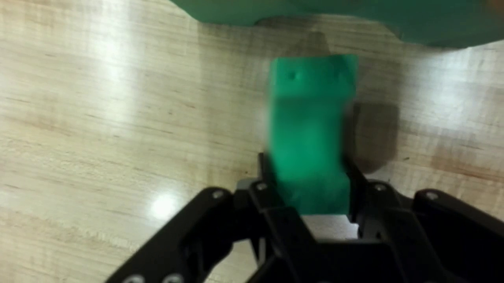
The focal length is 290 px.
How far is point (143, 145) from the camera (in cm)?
19.2
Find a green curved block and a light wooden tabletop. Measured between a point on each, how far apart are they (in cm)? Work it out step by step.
Green curved block: pixel (310, 133), depth ≈ 13.5 cm
Light wooden tabletop: pixel (118, 157), depth ≈ 19.6 cm
Gap in the image plane ≈ 11.9 cm
Depth gap = 19.6 - 13.5 = 6.1 cm
Straight-line distance = √(gap in the image plane² + depth gap²) = √(11.9² + 6.1²) = 13.4 cm
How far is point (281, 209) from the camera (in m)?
0.101
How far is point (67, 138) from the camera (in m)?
0.198
